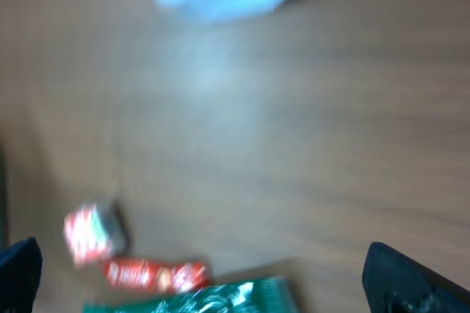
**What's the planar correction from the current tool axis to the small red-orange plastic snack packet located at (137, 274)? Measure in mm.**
Left: 76 millimeters / down: 245 millimeters.

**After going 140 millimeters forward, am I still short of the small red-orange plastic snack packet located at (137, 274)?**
Yes.

